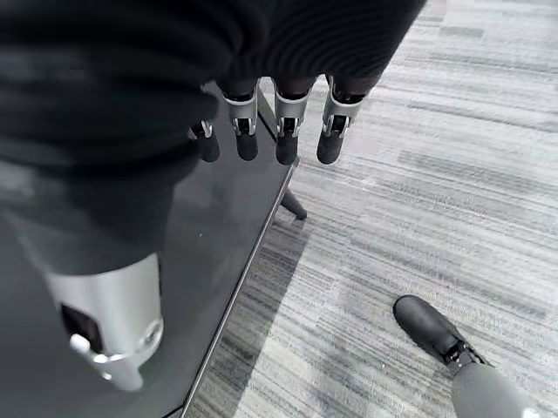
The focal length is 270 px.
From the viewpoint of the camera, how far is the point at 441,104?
0.594 metres

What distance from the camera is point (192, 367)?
35.9 cm

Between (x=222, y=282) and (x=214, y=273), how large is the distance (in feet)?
0.093

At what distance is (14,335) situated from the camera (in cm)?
17.1

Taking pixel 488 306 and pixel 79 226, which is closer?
pixel 79 226

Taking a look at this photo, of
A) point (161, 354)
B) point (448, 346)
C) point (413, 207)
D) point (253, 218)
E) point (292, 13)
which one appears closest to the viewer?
point (292, 13)

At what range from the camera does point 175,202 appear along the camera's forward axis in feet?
0.807

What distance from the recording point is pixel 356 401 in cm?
51.0

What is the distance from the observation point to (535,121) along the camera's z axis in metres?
0.526

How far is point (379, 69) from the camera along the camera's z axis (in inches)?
3.25

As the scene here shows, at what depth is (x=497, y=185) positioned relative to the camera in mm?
523

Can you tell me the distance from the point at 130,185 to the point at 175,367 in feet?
1.088

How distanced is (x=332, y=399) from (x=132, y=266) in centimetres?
57.7

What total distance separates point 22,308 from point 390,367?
0.549 metres

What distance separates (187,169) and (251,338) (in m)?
0.595

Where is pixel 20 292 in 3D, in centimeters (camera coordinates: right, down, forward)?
(-15.0, 4.2, 16.6)

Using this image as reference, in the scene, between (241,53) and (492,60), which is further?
(492,60)

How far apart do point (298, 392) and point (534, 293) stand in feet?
1.491

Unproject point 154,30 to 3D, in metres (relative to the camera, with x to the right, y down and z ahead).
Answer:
(-0.020, -0.035, 0.049)

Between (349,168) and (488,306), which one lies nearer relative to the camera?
(488,306)

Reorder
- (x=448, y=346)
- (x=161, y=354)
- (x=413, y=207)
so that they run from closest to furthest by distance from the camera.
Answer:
(x=161, y=354)
(x=448, y=346)
(x=413, y=207)

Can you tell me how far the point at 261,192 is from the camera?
1.202ft

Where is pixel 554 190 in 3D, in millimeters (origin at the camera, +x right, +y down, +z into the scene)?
(519, -59, 489)
